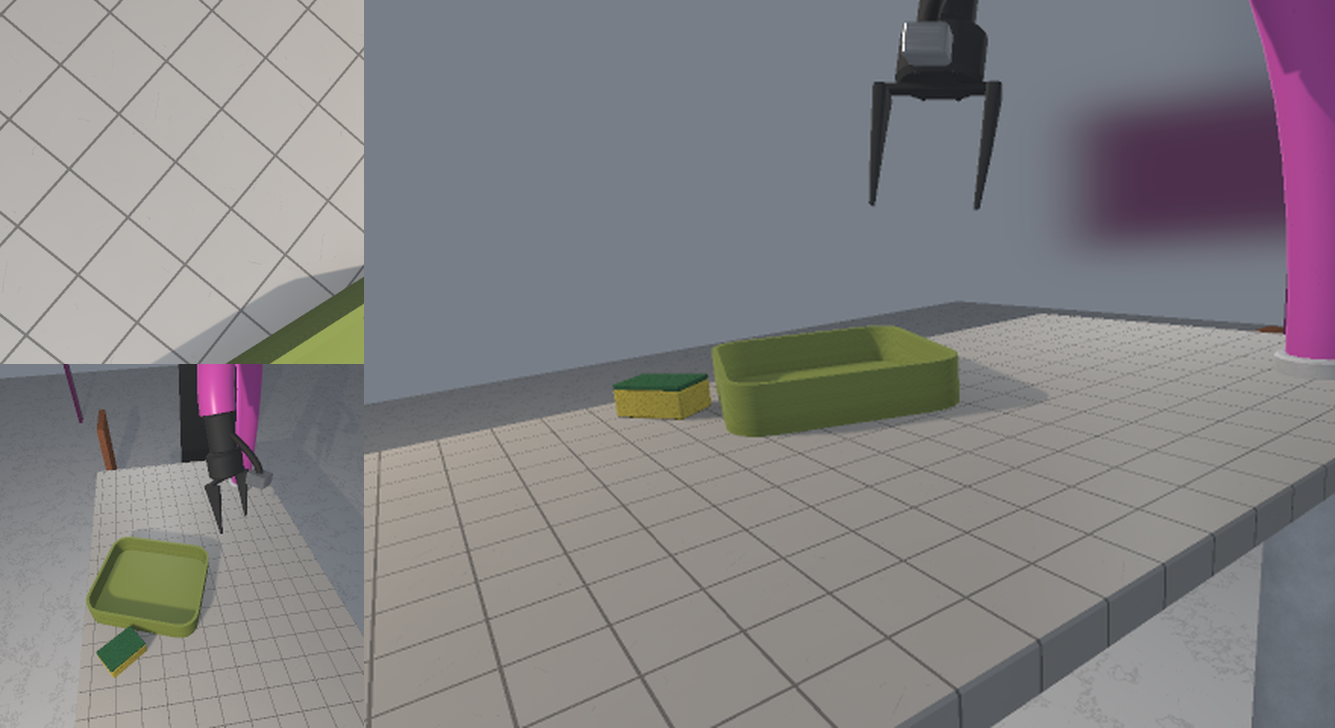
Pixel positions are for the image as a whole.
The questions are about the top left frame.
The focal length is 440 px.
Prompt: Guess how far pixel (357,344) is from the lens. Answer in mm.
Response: Looks like 309 millimeters.

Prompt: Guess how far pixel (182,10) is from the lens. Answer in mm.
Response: Looks like 350 millimeters.

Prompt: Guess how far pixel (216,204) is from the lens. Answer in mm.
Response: Looks like 326 millimeters.

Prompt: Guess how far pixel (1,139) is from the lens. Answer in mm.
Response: Looks like 328 millimeters.

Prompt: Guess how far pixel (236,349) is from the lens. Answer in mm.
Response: Looks like 308 millimeters.

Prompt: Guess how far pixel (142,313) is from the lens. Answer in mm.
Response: Looks like 310 millimeters.

